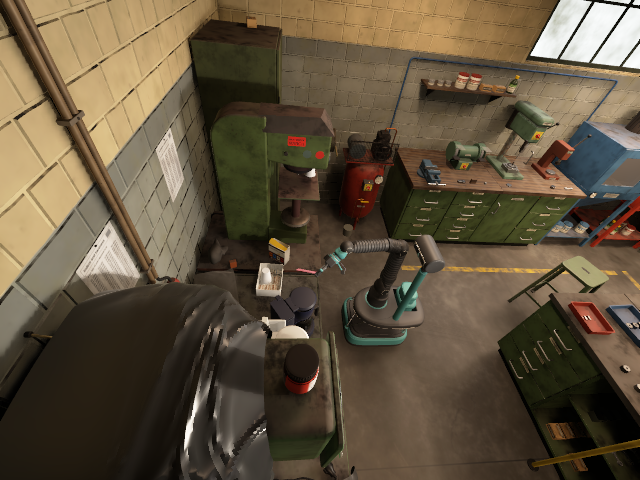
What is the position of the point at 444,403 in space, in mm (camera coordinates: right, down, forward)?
(936, 1229, 2178)

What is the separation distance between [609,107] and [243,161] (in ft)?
12.32

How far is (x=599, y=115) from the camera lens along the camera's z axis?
301.7 cm

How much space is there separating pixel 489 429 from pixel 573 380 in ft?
2.20

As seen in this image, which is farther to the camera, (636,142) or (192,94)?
(636,142)

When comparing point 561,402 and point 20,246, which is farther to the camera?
point 561,402

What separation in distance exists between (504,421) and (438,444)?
1.870 feet

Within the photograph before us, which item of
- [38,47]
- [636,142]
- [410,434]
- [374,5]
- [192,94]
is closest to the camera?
[38,47]

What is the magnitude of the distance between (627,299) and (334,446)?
2434mm

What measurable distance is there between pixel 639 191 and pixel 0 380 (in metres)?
4.71

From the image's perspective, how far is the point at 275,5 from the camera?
7.272 ft

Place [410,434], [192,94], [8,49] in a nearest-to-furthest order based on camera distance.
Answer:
[8,49] → [192,94] → [410,434]

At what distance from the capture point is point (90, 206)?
0.86 m

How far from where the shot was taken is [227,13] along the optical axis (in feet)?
7.33

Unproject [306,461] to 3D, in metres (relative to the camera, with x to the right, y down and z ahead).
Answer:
(-0.051, 0.831, 1.087)

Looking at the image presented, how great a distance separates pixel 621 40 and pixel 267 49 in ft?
10.41

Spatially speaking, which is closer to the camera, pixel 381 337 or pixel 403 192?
pixel 381 337

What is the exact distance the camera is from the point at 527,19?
2.37 metres

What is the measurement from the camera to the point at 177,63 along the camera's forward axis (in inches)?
58.22

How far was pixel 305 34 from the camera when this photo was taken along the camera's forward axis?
2.36m

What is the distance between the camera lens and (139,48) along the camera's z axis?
110.0 centimetres

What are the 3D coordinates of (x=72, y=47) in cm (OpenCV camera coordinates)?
(-65.7, -51.1, 77.0)

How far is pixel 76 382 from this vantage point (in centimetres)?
59.1
